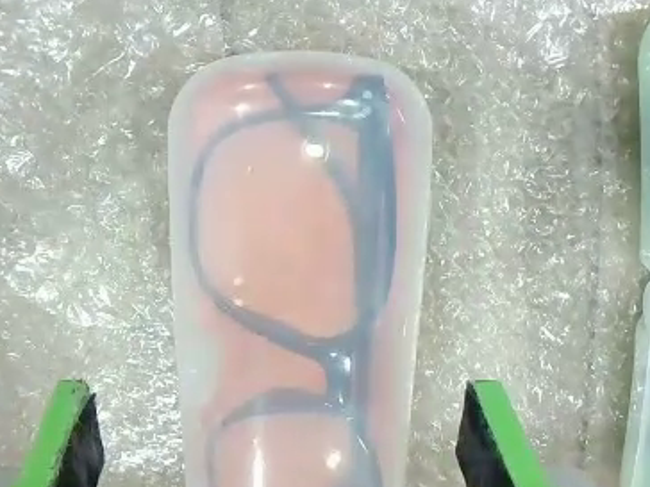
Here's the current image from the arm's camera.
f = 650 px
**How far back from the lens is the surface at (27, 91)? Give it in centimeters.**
The depth is 16 centimeters.

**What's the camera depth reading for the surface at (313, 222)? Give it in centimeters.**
I'd estimate 16 centimeters.

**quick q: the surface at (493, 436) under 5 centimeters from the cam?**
no

